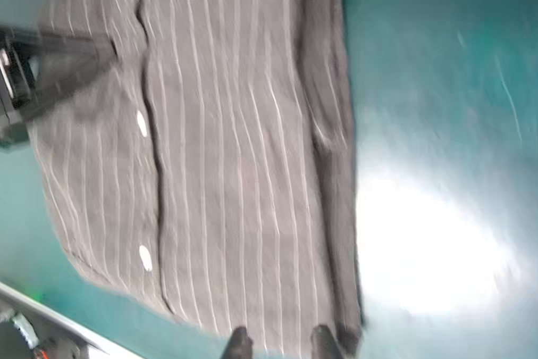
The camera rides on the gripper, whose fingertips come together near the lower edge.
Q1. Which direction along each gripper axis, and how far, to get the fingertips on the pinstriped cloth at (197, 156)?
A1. 4.2 cm to the left, then 2.1 cm down, then 13.8 cm forward

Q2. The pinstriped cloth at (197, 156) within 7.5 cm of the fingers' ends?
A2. No

